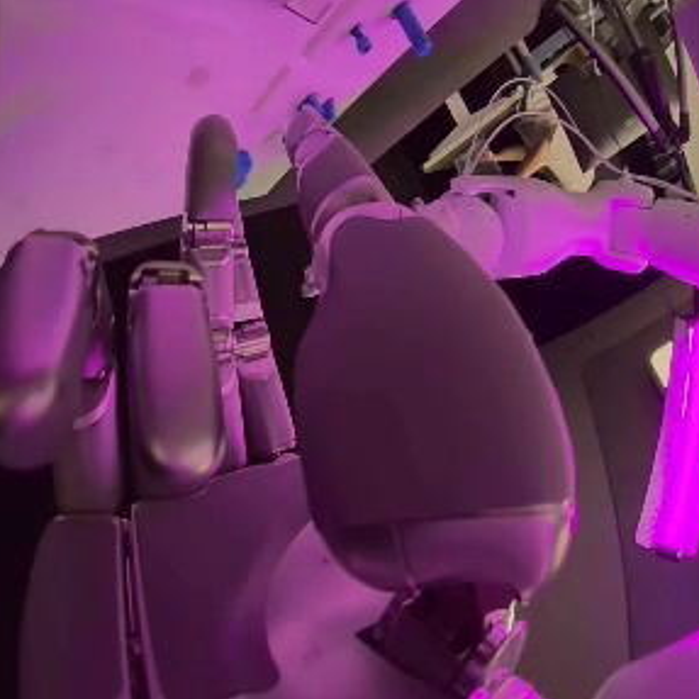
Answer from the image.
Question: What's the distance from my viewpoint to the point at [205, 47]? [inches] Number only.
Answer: 6.1

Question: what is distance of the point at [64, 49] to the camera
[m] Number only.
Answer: 0.089

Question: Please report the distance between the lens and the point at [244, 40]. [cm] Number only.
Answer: 17.1

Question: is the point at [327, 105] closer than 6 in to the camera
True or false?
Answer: false

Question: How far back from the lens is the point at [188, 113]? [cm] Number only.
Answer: 20.2

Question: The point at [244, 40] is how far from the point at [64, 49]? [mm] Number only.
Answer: 121

